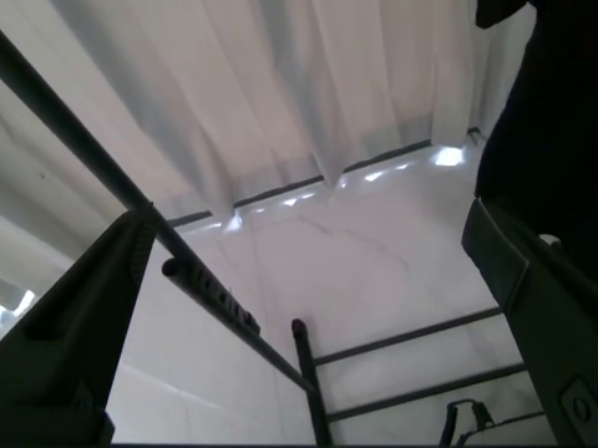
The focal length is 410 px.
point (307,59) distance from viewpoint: 42.4 inches
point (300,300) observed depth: 47.5 inches
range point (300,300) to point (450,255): 17.6 inches
